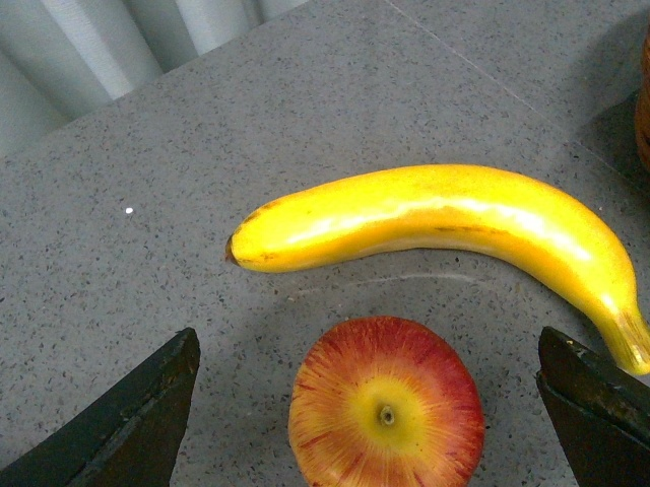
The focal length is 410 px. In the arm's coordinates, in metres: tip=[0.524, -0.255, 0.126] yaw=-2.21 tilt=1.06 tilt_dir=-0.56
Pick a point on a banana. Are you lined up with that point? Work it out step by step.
Banana: pixel (506, 215)
Spot straight below the gripper: (362, 365)
Offset right in the image ≈ 0.064 m
Offset up in the image ≈ 0.069 m
Image right, in the arm's axes = (cos(yaw), sin(yaw)) = (cos(-2.21), sin(-2.21)) = (-0.597, -0.803)
Image up, in the arm's axes = (-sin(yaw), cos(yaw)) = (0.803, -0.597)
Move = offset right · image right + offset up · image up = 0.064 · (-0.597, -0.803) + 0.069 · (0.803, -0.597) = (0.017, -0.093) m
Target = tip + move = (0.524, -0.255) + (0.017, -0.093) = (0.541, -0.348) m
Length of the move = √(0.017² + (-0.093)²) = 0.095 m
Lined up (within 0.02 m)? 0.095 ≥ 0.02, so no
